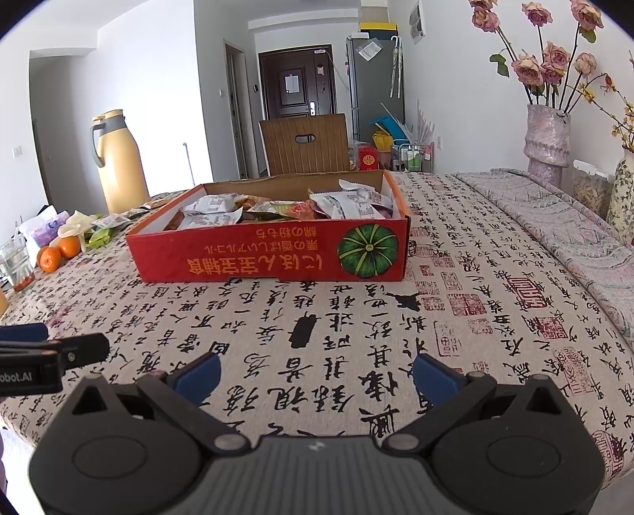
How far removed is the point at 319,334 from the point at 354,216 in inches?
5.39

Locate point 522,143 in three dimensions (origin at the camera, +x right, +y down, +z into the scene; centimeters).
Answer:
(73.0, -51.2, 77.9)

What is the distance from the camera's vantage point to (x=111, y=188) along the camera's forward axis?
2.095 feet

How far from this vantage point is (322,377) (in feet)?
0.662

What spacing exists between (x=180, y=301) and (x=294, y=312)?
0.132 m

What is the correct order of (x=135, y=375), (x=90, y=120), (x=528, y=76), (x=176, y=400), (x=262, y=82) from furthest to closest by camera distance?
(x=262, y=82) → (x=90, y=120) → (x=528, y=76) → (x=135, y=375) → (x=176, y=400)

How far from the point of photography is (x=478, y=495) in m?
0.036

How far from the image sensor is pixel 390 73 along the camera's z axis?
236.5cm

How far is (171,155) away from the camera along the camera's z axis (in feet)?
8.329

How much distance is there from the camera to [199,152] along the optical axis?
253.8cm

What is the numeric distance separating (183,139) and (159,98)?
550 millimetres

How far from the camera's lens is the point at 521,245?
345 mm

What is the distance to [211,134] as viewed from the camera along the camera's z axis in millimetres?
2575

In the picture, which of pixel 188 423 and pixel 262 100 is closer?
pixel 188 423

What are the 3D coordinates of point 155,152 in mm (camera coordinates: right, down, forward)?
(-1699, -1397, 2504)

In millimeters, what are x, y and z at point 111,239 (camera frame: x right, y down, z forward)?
(-447, -102, 517)

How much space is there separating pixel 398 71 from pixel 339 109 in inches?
74.46

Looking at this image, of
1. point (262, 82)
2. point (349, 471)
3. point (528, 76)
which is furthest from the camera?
point (262, 82)

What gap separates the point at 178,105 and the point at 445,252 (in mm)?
2989

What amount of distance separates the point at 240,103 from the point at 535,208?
4.085 m

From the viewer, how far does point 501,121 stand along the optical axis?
891 mm

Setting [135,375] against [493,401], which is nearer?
[493,401]

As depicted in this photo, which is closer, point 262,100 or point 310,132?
point 310,132
